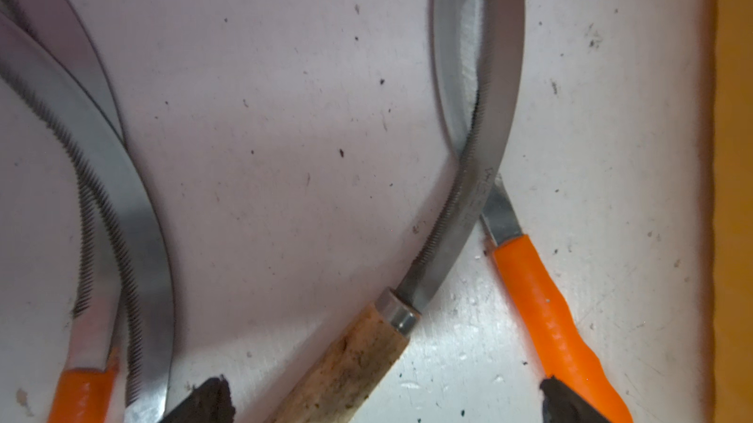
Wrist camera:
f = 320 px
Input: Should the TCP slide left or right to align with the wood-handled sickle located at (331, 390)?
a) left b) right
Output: a
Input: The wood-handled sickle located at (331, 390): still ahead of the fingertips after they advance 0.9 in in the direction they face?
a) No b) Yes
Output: a
